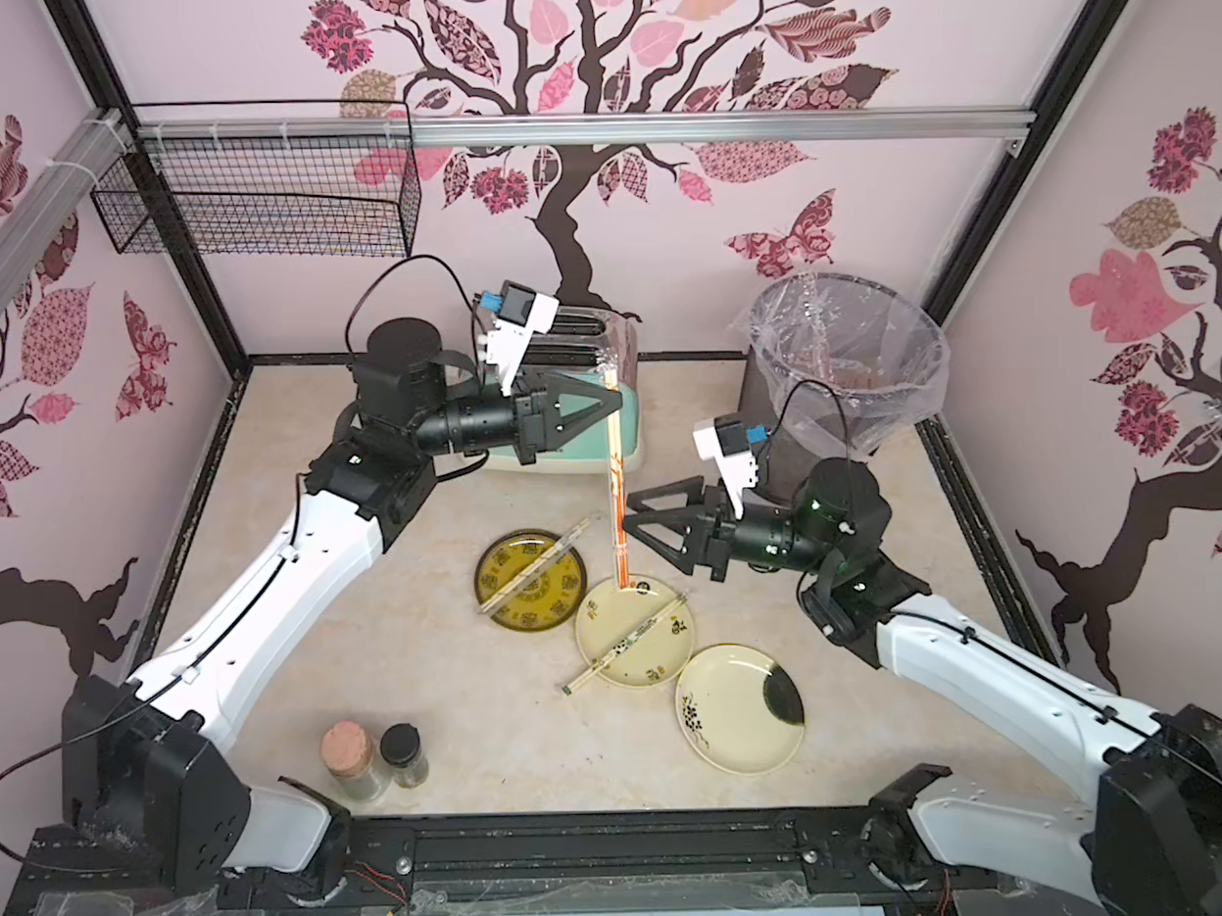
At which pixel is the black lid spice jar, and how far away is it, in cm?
(401, 742), 73.9 cm
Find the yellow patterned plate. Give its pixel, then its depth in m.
(553, 594), 0.953 m
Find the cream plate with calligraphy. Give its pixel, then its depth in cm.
(622, 607), 92.6 cm
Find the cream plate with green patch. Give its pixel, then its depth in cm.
(739, 709), 85.9 cm
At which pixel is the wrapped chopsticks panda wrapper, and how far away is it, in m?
(672, 605), 0.924 m
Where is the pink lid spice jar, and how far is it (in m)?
(348, 748), 0.726 m
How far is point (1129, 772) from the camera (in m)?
0.422
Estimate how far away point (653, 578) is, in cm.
95.7
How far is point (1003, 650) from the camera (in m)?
0.526
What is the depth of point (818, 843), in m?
0.758
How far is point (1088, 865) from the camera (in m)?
0.477
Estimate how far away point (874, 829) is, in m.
0.678
